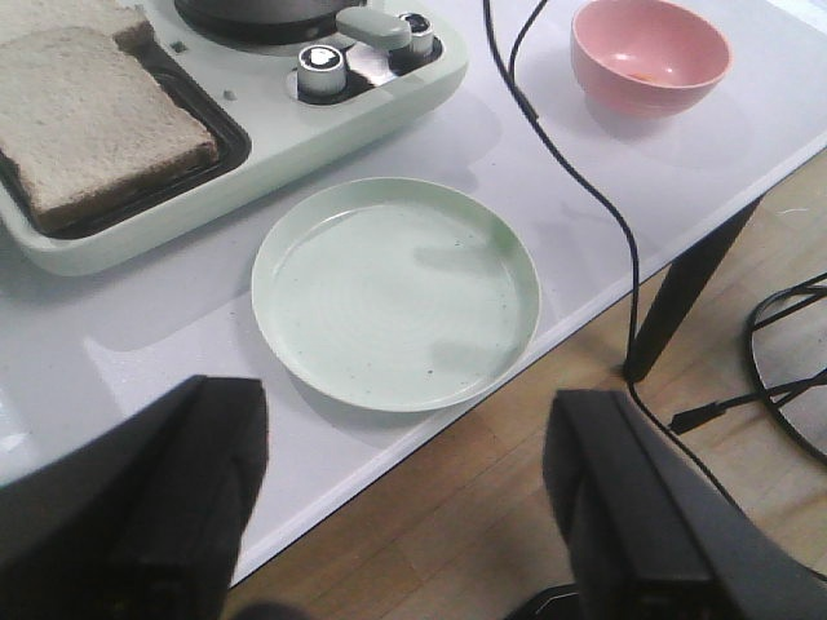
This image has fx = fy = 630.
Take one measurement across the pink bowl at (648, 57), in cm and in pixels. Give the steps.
Actual span ≈ 13.2 cm
Edge pixels: (571, 58), (730, 58)
Span in pixels = 730 − 571 = 159 px
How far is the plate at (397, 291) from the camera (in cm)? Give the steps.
Actual span ≈ 18.3 cm
Edge pixels: (252, 295), (539, 295)
Span in pixels = 539 − 252 = 287 px
Distance = focal length × actual span ÷ span in pixels = 630 × 18.3 ÷ 287 = 40.2 cm
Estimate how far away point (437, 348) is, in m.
0.40
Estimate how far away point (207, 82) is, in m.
0.45
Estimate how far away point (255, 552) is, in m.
0.32
